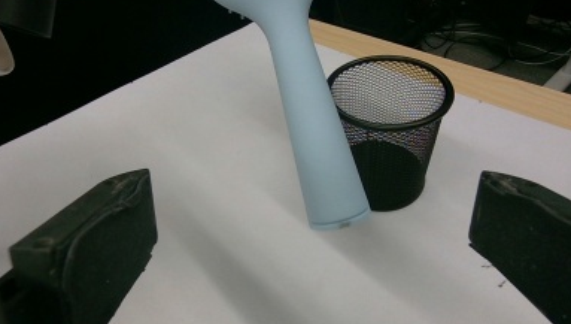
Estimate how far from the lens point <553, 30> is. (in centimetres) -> 158.6
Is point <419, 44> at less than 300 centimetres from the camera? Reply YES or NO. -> YES
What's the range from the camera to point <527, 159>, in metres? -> 0.297
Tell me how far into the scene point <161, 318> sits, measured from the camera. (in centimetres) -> 23.6
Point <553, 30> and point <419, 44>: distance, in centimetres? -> 62.1
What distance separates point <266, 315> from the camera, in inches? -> 9.0
